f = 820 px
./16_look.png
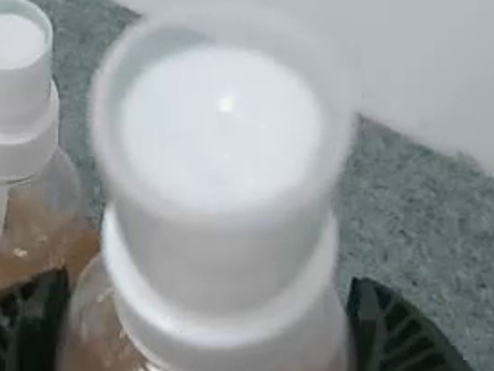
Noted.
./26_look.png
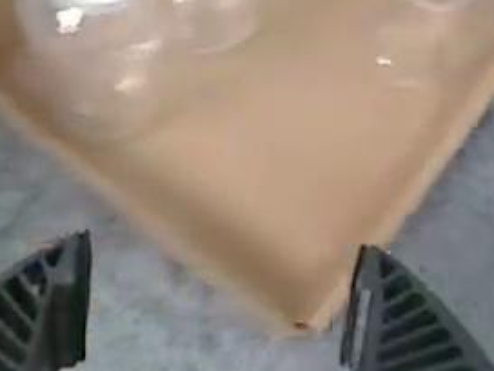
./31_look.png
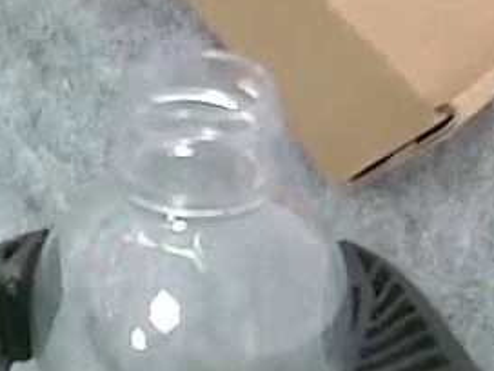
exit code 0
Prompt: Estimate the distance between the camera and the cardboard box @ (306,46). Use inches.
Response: 7.4 inches.

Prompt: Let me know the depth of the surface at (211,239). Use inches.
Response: 4.9 inches.

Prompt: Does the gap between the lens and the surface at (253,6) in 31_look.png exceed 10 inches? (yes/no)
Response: No.

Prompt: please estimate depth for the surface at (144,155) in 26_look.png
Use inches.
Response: 12.0 inches.

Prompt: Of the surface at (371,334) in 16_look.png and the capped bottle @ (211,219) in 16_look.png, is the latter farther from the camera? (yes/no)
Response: No.

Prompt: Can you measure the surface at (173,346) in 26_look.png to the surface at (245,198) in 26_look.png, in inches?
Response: 2.3 inches.

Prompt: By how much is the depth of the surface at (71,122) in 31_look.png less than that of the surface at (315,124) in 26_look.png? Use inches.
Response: 4.5 inches.

